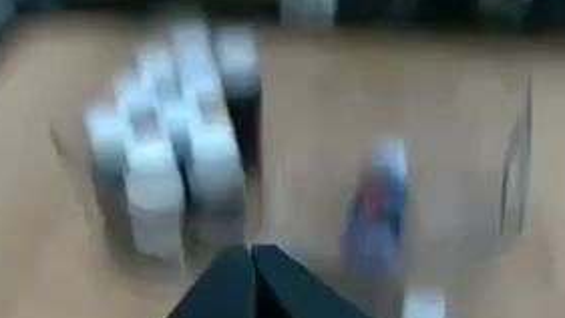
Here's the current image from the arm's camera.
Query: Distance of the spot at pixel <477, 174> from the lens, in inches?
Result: approx. 19.4 inches
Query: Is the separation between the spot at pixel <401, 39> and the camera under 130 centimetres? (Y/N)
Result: Y
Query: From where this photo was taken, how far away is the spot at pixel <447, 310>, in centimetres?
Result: approx. 39.8 centimetres
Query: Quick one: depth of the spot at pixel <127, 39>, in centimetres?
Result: approx. 63.9 centimetres
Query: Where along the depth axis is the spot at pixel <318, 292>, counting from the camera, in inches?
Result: approx. 3.4 inches
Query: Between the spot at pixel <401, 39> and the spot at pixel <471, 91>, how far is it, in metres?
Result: approx. 0.098 metres
